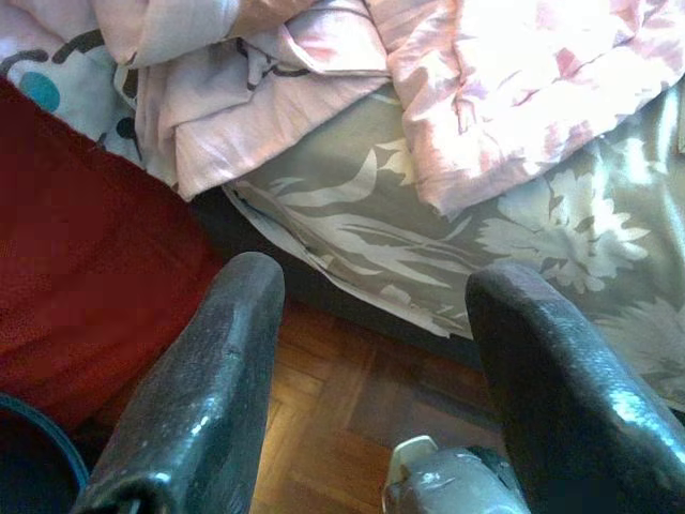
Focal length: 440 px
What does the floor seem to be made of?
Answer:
The floor seems to be made of wood, laid in a parquet pattern.
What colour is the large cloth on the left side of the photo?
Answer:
Dark red
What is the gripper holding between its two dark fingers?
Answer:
Nothing
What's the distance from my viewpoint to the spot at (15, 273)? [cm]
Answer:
42.8 centimeters
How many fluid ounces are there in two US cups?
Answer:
There are 16 US fluid ounces in two US cups.
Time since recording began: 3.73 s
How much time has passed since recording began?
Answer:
3.73 seconds have passed since recording began.
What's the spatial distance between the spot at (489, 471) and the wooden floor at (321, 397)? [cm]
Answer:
42.7 centimeters
